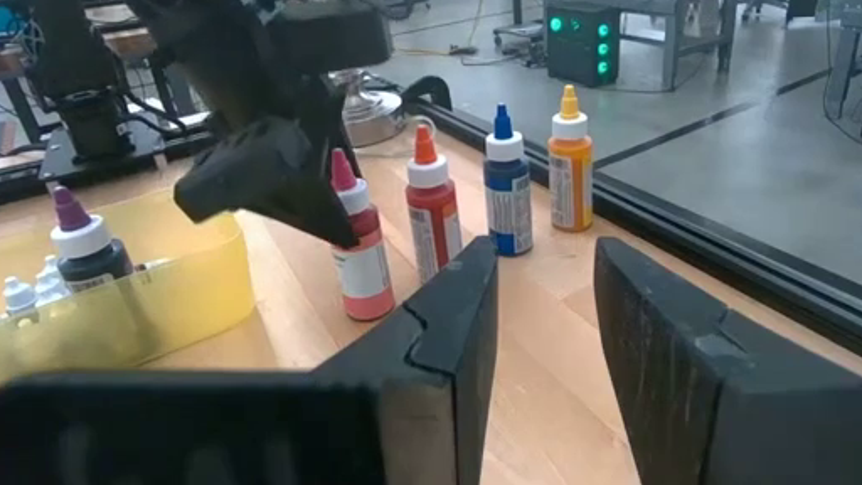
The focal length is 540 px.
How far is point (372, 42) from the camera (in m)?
0.30
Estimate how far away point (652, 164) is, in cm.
286.2
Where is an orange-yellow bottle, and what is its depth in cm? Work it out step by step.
Position in the image: (569, 181)
Edges: (569, 85), (569, 231)
Apparent size = 231 - 85 = 146 px
Real size ≈ 12.2 cm
Depth = focal length · real size / apparent size = 540 · 12.2 / 146 = 45.1 cm
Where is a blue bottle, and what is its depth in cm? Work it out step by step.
Position in the image: (510, 189)
Edges: (502, 103), (510, 254)
Apparent size = √((510 - 502)² + (254 - 103)²) = 151 px
Real size ≈ 11.9 cm
Depth = focal length · real size / apparent size = 540 · 11.9 / 151 = 42.6 cm
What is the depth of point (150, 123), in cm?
70.8
